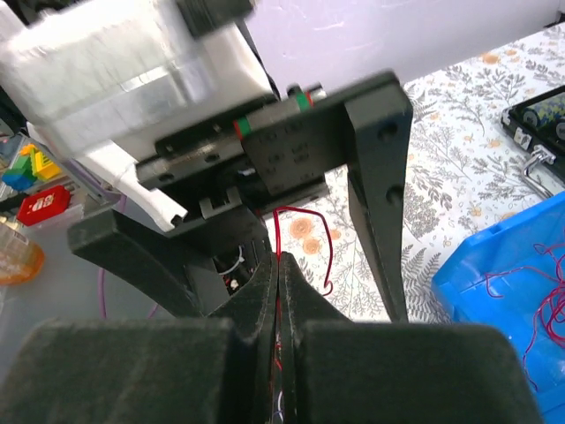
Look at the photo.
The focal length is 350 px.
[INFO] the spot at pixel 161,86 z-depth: 8.2 cm
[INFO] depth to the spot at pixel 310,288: 10.1 cm
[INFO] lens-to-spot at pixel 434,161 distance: 56.6 cm
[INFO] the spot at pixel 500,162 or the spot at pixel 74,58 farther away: The spot at pixel 500,162
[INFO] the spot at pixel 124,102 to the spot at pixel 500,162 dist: 58.4 cm
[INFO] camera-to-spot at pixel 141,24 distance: 7.2 cm
